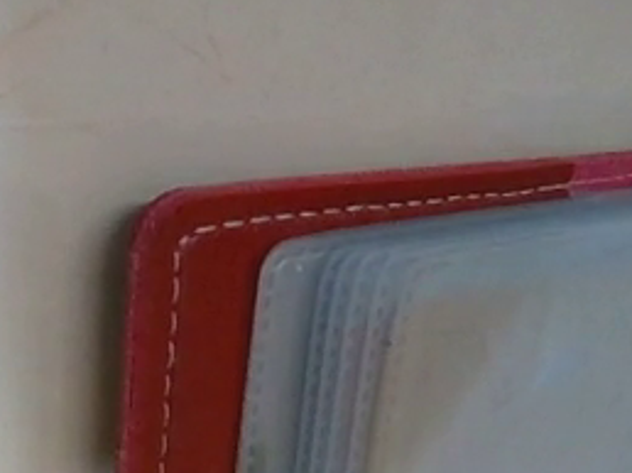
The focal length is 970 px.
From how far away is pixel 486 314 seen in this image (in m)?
0.098

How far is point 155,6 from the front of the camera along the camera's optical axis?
0.257 feet

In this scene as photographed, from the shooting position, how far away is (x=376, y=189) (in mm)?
96

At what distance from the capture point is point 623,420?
4.74 inches

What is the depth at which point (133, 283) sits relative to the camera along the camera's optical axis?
3.15 inches

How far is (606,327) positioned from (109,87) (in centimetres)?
6.4

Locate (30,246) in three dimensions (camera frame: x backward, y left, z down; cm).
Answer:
(-7.6, 2.3, 0.1)

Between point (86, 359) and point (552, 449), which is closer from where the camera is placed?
point (86, 359)

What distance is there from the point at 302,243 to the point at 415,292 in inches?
0.46

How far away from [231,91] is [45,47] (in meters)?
0.018

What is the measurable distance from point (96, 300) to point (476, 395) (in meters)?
0.041

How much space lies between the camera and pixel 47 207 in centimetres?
7.7

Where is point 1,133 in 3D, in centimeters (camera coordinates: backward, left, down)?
(-7.2, 2.4, -0.8)

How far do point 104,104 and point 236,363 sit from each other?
0.085 ft

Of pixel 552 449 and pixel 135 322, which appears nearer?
pixel 135 322

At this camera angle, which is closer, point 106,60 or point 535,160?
point 106,60

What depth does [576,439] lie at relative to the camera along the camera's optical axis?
0.116 m

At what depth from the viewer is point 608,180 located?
12.3 cm

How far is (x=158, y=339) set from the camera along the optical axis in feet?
0.268

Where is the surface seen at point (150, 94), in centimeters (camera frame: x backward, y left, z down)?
(-8.0, 1.4, -1.2)

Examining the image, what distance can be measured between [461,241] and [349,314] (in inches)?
0.58
